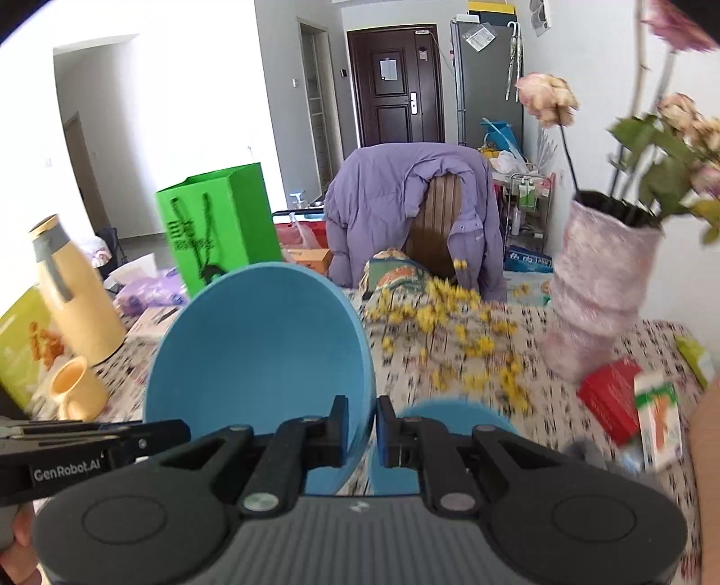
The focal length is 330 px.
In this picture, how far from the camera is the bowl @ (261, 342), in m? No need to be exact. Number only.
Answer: 0.19
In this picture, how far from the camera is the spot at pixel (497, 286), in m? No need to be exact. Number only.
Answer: 1.08
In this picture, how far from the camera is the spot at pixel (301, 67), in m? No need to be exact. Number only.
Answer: 2.49
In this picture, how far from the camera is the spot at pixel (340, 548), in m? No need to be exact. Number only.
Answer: 0.04
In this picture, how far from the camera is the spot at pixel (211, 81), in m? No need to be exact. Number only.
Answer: 2.04
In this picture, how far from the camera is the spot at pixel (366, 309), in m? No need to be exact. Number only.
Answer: 0.58
